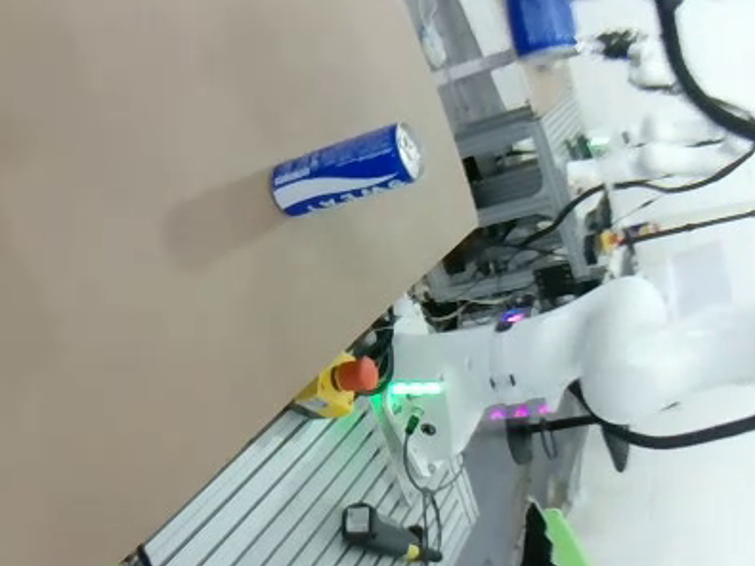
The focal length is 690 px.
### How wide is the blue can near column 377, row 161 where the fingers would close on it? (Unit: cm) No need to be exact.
I'd estimate 5 cm.

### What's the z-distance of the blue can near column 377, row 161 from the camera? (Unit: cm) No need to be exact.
It's about 55 cm away.

